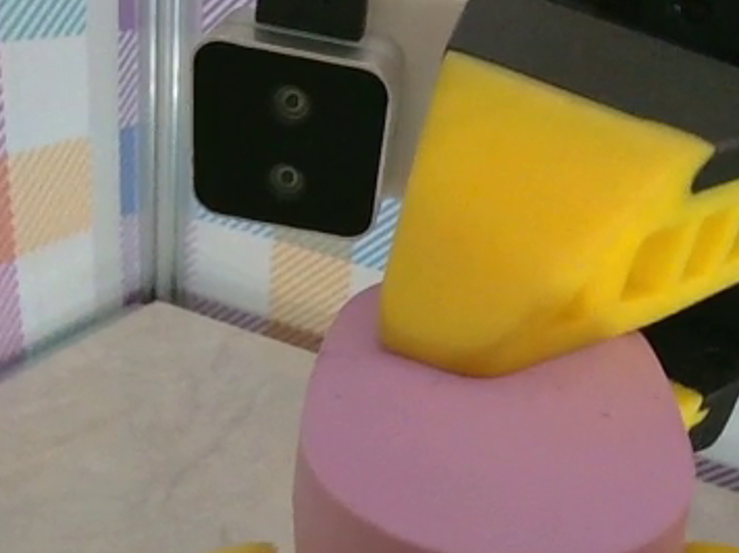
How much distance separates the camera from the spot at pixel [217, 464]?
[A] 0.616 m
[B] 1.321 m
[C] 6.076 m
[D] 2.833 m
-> A
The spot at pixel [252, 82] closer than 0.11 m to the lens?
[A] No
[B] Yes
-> A
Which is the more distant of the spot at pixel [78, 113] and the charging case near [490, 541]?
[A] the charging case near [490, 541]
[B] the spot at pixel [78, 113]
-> B
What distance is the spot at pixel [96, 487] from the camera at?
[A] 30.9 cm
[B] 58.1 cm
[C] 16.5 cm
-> B
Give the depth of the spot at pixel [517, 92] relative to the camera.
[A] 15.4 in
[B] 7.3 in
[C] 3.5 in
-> C
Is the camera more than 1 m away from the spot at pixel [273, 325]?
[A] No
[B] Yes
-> A
